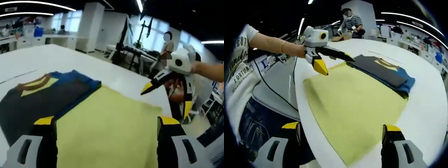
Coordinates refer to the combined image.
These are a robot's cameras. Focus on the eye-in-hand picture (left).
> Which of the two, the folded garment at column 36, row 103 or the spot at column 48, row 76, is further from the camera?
spot at column 48, row 76
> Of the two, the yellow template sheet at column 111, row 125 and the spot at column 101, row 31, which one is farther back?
spot at column 101, row 31
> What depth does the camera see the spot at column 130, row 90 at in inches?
14.1
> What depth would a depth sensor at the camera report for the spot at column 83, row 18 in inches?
129.5
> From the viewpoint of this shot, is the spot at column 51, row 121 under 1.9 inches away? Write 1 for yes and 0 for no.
0
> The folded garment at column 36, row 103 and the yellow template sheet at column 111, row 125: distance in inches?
7.5
